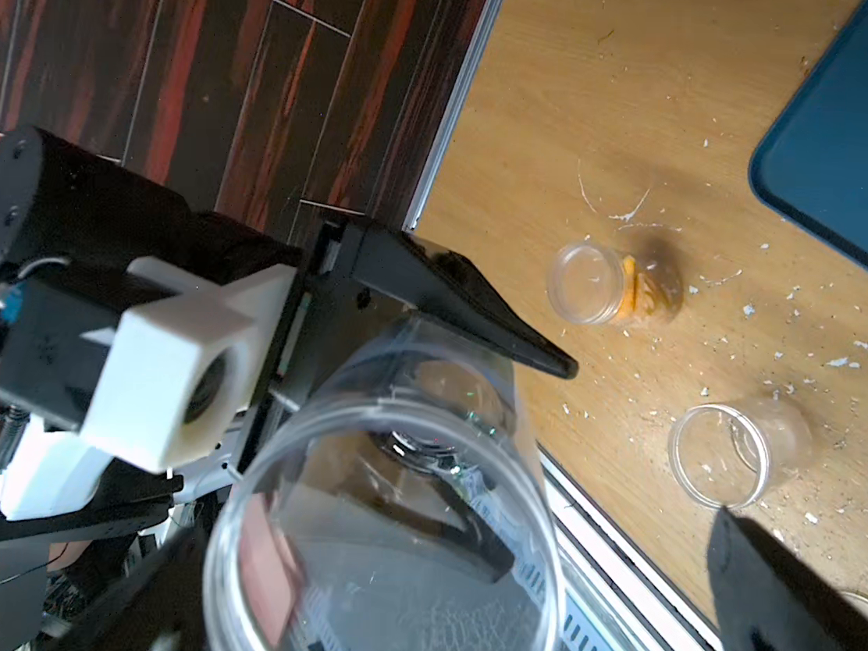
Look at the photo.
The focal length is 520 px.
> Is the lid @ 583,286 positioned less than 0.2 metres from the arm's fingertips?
no
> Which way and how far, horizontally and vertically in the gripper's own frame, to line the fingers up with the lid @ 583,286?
right by 0.103 metres, down by 0.129 metres
